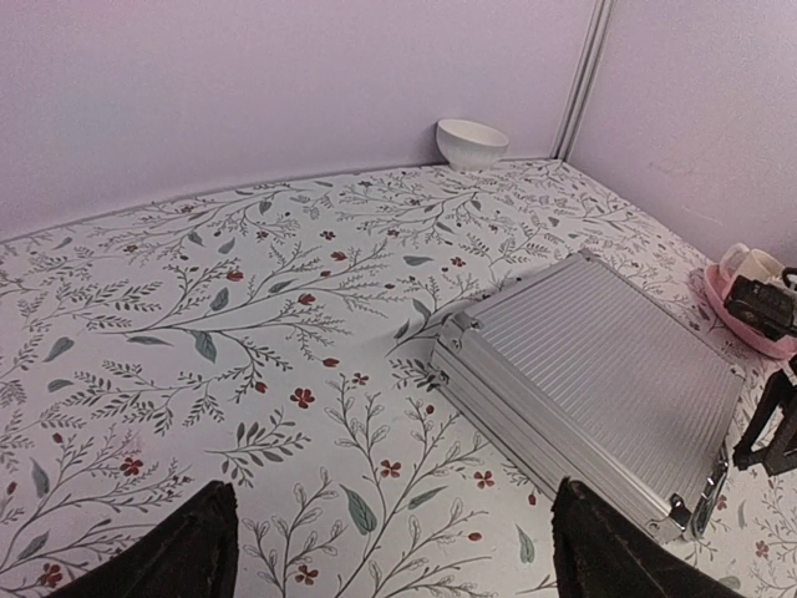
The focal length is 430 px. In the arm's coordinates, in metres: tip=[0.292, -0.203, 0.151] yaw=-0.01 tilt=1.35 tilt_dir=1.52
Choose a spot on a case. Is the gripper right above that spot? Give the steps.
Case: at (593, 389)
Spot straight below the gripper: below the image
Offset right in the image ≈ 0.142 m
Offset up in the image ≈ 0.115 m
Image right, in the arm's axes = (cos(yaw), sin(yaw)) = (cos(-0.01), sin(-0.01)) = (1.000, -0.010)
Image up, in the arm's axes = (-sin(yaw), cos(yaw)) = (0.010, 1.000)
Move = offset right × image right + offset up × image up = 0.142 × (1.000, -0.010) + 0.115 × (0.010, 1.000) = (0.143, 0.114) m
Goal = tip + move = (0.292, -0.203) + (0.143, 0.114) = (0.435, -0.089) m
Distance to move = √(0.143² + 0.114²) = 0.183 m
Lined up (within 0.02 m)? 0.183 ≥ 0.02, so no
